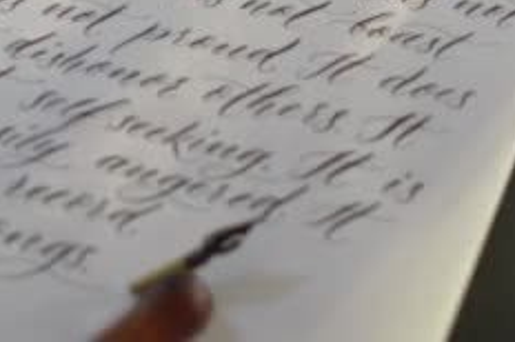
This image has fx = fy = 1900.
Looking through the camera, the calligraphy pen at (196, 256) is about 55.5 cm away.
